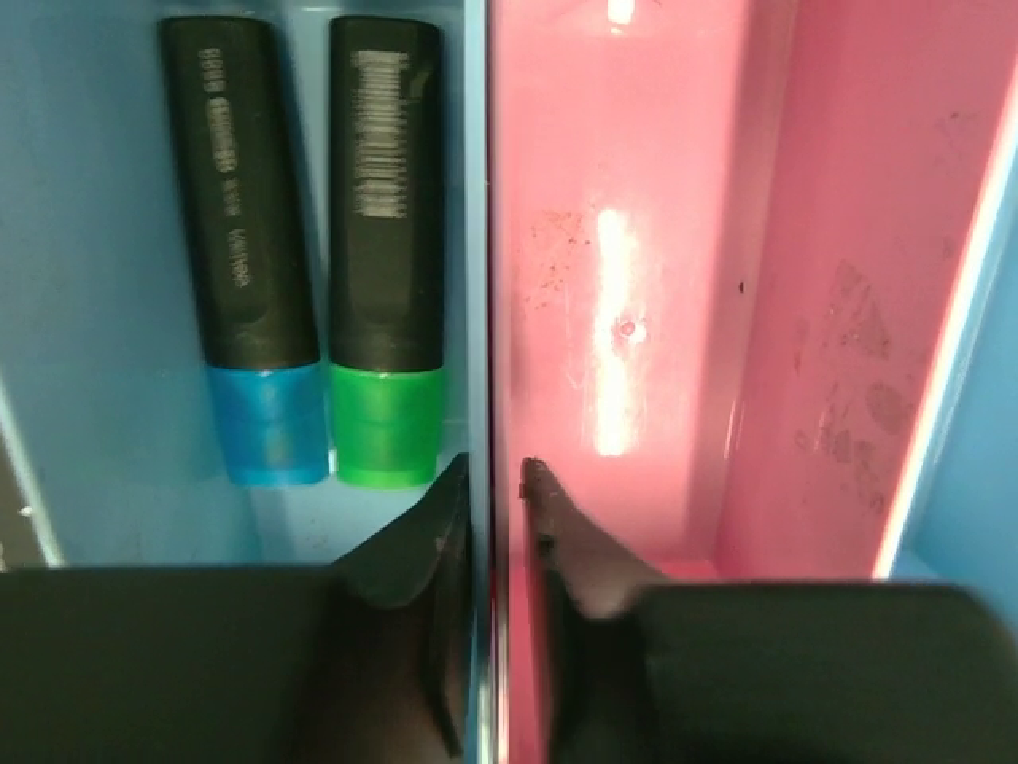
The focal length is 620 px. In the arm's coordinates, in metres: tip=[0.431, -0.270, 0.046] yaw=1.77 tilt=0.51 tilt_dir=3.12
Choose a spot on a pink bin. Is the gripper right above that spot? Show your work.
Pink bin: at (737, 183)
Where the gripper would land: (495, 431)
Gap right in the picture ≈ 0.062 m
Gap up in the picture ≈ 0.064 m
Picture right, in the arm's axes = (cos(yaw), sin(yaw)) = (cos(1.77), sin(1.77)) = (-0.198, 0.980)
Picture up, in the arm's axes = (-sin(yaw), cos(yaw)) = (-0.980, -0.198)
Move = gap right · picture right + gap up · picture up = 0.062 · (-0.198, 0.980) + 0.064 · (-0.980, -0.198) = (-0.075, 0.048) m
Target = tip + move = (0.431, -0.270) + (-0.075, 0.048) = (0.356, -0.222) m
Length of the move = √((-0.075)² + 0.048²) = 0.089 m
Lined up (within 0.02 m)? 0.089 ≥ 0.02, so no
